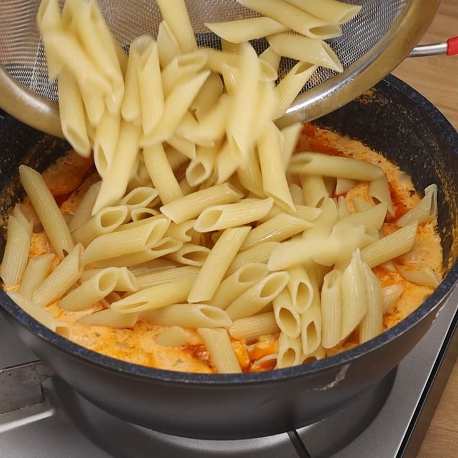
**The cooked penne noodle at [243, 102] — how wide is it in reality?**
12 mm

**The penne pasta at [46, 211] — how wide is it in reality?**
11 mm

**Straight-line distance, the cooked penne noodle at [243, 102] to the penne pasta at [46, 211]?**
112 mm

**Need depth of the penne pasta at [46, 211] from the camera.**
552 mm

